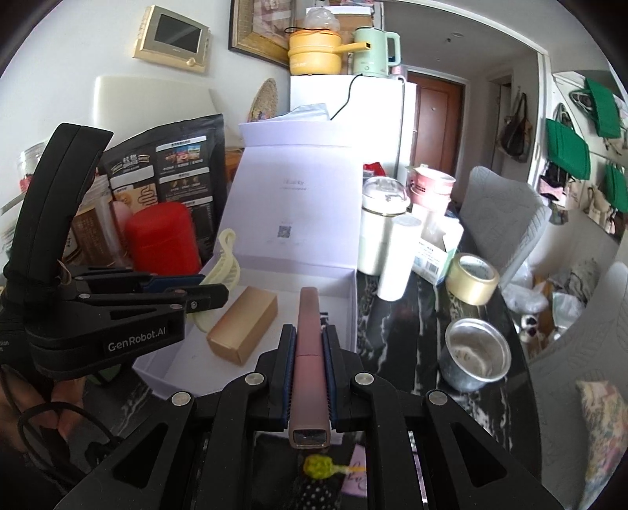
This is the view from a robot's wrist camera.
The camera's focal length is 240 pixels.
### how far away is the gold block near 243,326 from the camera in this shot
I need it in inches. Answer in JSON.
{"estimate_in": 10.6}

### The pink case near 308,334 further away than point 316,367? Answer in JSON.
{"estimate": true}

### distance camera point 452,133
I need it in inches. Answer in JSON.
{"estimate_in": 108.3}

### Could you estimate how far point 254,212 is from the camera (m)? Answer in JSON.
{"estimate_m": 0.373}

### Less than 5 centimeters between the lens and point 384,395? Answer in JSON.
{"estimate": false}

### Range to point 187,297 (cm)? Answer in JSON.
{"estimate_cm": 13.6}

